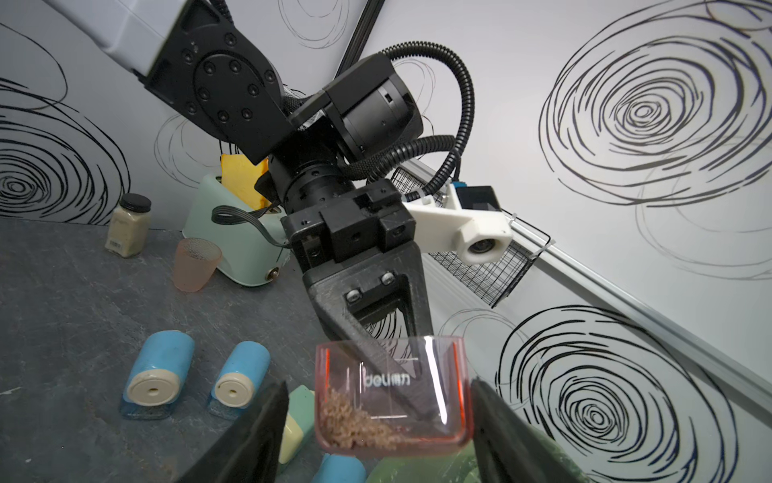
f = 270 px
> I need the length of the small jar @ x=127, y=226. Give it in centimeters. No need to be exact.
11 cm
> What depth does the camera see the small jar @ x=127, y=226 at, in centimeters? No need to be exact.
48 cm
